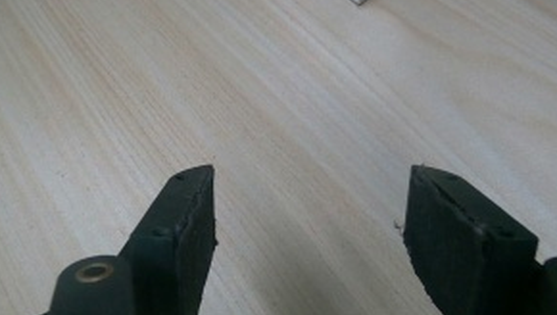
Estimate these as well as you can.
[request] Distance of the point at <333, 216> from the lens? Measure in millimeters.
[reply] 136
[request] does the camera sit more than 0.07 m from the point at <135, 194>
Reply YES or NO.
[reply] YES
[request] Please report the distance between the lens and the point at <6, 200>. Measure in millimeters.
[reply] 153
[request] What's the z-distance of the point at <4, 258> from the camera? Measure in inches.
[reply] 5.7
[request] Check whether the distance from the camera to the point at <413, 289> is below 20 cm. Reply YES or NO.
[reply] YES
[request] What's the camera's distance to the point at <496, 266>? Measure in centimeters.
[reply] 6.8
